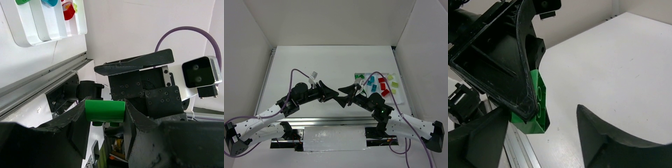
- tcp to the metal rail at [523, 157] along the approach axis, how far
I need it in metres. Round it. Answer in a sentence.
- The gripper's remaining advance to be level with the metal rail at [523, 157] is 0.06m.
- Do you need to move left to be aligned with the metal rail at [523, 157]? Answer yes or no.
- yes
